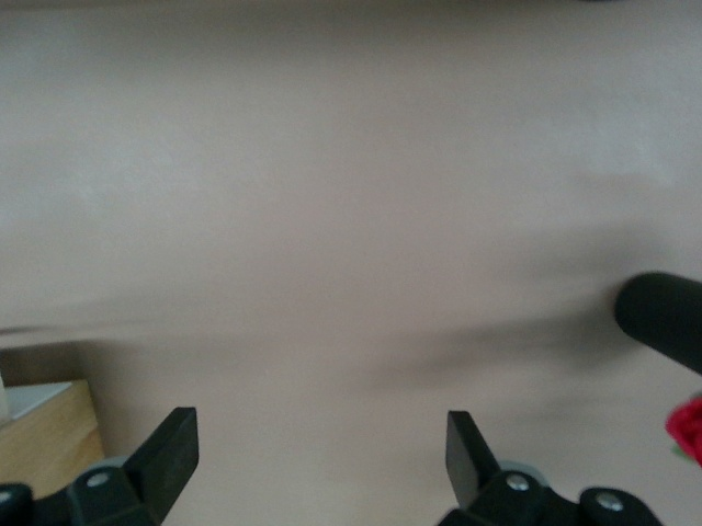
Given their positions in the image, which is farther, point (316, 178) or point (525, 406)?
point (525, 406)

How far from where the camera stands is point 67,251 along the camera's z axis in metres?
0.586

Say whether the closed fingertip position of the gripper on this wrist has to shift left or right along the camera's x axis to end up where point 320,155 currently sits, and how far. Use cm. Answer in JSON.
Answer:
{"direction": "left", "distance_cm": 3.2}

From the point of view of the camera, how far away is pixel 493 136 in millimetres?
533

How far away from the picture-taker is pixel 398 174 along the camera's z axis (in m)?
0.546

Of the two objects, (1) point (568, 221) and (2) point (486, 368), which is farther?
(2) point (486, 368)

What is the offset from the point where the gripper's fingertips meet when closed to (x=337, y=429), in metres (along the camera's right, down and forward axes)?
(-0.013, 0.175, 0.442)

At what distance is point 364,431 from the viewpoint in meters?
0.605

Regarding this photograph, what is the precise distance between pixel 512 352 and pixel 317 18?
501 millimetres

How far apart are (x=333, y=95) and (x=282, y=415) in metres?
0.443

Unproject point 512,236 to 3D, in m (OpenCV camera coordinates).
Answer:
(0.207, -0.037, 0.552)

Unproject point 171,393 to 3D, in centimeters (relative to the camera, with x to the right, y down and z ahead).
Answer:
(-26.4, 18.7, 61.1)

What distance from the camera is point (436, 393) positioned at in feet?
1.938

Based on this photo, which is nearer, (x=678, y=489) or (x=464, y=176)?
(x=464, y=176)

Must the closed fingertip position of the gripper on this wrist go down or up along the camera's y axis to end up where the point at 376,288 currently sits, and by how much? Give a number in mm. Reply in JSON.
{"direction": "up", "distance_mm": 28}

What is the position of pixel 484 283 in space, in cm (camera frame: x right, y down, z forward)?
(17.3, 2.4, 56.3)

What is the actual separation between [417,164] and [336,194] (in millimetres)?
111

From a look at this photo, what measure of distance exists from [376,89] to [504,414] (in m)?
0.471

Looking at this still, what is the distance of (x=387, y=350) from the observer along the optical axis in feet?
1.915

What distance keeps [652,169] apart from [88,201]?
2.427 feet

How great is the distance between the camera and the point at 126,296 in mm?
591

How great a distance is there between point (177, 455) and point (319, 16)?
53.2 cm

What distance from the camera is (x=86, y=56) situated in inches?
21.29

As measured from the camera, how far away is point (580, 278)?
557mm

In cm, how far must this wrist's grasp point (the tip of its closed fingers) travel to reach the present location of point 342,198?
41.7
